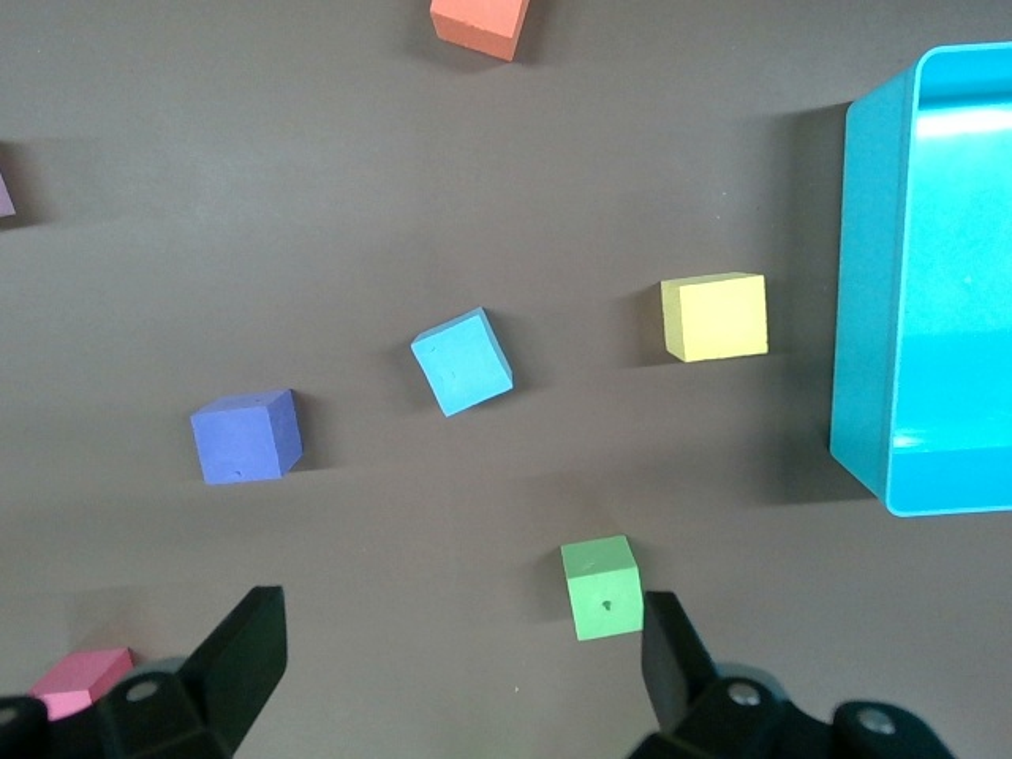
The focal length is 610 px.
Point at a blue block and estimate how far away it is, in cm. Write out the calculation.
Position in the image: (462, 359)
Endpoints: (444, 322), (480, 400)
Span in the image = √((480 - 444)² + (400 - 322)²) = 86 px
Real span ≈ 6.5 cm
Distance from the camera = focal length × real span / span in the image = 610 × 6.5 / 86 = 46.1 cm
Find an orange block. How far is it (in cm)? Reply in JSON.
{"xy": [486, 27], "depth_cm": 41.8}
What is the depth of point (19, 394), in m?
0.531
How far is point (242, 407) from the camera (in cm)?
47.6
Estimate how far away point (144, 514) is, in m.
0.554
